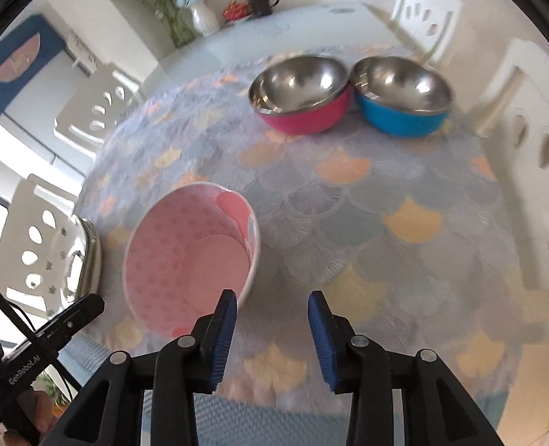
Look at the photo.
Would you say the surface at (293, 224) is behind the surface at (334, 132), depth-wise, from the camera's view? Return a boolean.
False
Depth check: is the surface at (118, 263) in front of the surface at (454, 129) from the camera's point of view? Return a boolean.
False
What's the z-distance of the surface at (422, 337) from the camera (cm)? Digits only.
15.0
Is the surface at (272, 257) out past 11 cm from the camera? Return a boolean.
True
What's the length of the vector from the surface at (333, 121) to the surface at (293, 224) (cm)? Digits only.
12.3
What is the true 3D distance from the surface at (118, 263) to the surface at (422, 337) (cm)? Digits only.
37.7
How much distance separates the camera from the surface at (333, 121) (cm)? Digits only.
23.4
